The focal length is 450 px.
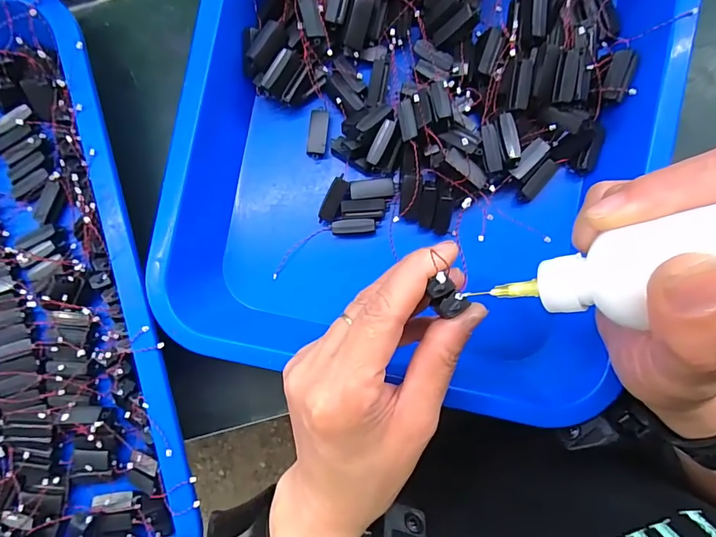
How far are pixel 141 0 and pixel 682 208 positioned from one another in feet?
1.11

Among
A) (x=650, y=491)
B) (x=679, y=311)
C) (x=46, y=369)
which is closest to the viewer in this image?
(x=679, y=311)

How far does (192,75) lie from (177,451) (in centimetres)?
21.3

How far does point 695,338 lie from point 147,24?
1.147 feet

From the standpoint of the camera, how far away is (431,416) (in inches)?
7.84

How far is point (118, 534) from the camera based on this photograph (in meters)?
0.28

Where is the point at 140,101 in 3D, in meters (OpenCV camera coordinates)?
(-0.146, -0.112, 0.301)

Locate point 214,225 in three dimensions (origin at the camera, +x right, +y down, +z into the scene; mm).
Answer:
(-90, -27, 281)

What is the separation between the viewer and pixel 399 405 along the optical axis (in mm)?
197

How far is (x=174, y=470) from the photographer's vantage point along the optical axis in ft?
0.81

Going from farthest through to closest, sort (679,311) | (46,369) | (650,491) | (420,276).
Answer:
(46,369) > (650,491) > (420,276) > (679,311)

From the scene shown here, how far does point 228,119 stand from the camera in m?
0.28

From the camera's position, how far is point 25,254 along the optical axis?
0.29 meters

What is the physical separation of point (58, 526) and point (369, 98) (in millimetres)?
338

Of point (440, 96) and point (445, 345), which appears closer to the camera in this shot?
point (445, 345)

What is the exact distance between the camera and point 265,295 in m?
0.29

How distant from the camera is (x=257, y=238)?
0.29 metres

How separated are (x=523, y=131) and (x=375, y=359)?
0.18m

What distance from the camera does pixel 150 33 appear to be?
0.997ft

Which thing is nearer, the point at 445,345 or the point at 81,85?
the point at 445,345

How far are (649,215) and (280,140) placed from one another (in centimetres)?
22.4

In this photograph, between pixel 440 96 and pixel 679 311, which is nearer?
pixel 679 311

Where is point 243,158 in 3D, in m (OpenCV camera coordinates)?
(-0.076, -0.072, 0.296)
